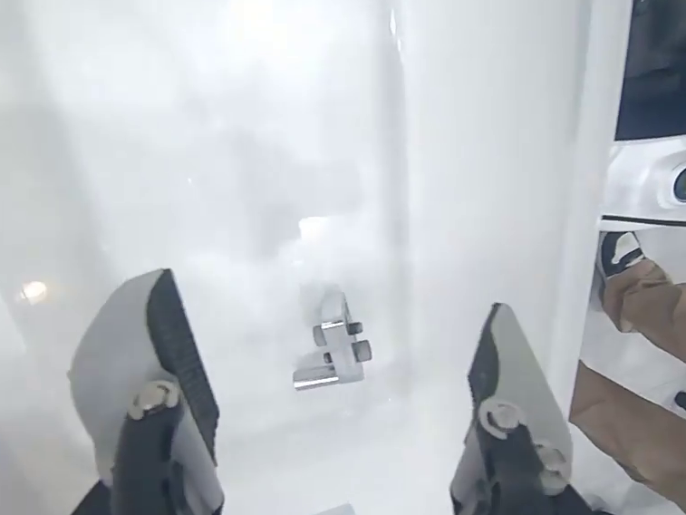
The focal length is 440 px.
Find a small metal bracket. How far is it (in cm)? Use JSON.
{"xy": [342, 354], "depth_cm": 20.6}
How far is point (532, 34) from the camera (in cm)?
17.4
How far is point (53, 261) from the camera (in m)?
0.170
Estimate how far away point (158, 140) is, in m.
0.161
